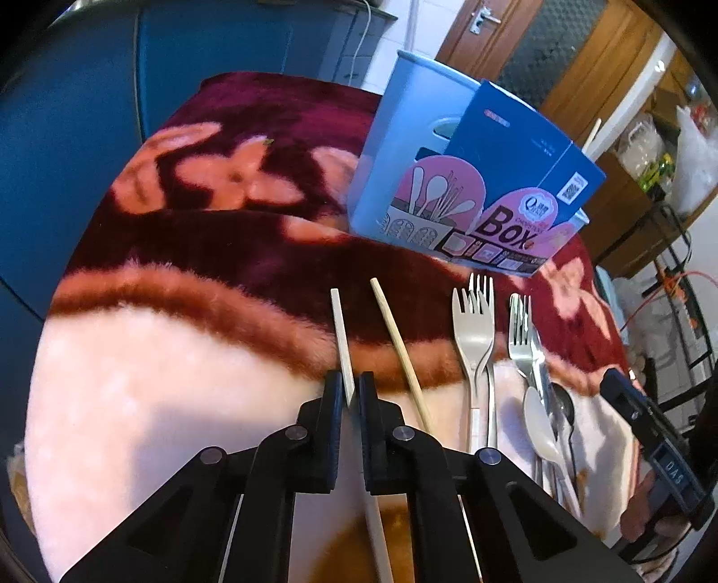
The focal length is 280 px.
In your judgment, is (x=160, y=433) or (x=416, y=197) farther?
(x=416, y=197)

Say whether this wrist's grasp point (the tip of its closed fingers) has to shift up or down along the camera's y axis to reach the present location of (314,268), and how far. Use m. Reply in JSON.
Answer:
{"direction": "up", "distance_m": 0.055}

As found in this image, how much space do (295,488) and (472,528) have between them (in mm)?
51

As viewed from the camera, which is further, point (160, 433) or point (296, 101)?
point (296, 101)

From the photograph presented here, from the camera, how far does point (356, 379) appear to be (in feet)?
0.415

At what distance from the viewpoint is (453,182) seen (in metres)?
0.133

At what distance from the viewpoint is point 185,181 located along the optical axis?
16.4cm

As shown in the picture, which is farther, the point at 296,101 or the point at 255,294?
the point at 296,101

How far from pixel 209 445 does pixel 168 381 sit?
0.034 meters

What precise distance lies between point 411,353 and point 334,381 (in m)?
0.050

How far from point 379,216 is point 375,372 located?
9.4 centimetres

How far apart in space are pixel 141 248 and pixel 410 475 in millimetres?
170

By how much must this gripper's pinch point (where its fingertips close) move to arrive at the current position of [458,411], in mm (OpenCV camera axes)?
(57, 21, 4)

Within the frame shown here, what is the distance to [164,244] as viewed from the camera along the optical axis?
0.129 m

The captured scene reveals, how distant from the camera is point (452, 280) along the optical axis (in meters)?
0.178

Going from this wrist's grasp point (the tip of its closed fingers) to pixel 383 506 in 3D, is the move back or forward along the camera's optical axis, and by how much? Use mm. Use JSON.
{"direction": "back", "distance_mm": 28}

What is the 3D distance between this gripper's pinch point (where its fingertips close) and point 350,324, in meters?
0.027

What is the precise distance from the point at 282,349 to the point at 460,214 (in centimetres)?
12.5

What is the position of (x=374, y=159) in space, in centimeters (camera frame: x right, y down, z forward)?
(1.2, -8.4, 14.3)

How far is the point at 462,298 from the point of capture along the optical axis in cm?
16.8

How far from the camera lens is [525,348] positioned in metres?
0.166

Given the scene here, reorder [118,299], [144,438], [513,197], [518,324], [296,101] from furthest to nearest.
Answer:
[296,101]
[518,324]
[513,197]
[118,299]
[144,438]

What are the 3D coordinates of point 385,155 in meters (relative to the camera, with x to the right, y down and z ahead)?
(0.018, -0.083, 0.134)

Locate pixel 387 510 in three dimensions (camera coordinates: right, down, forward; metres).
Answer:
(0.016, 0.094, 0.102)

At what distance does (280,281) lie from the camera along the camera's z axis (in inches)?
5.45

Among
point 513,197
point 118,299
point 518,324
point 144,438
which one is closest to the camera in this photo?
point 144,438

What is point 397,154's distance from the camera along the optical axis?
0.430ft
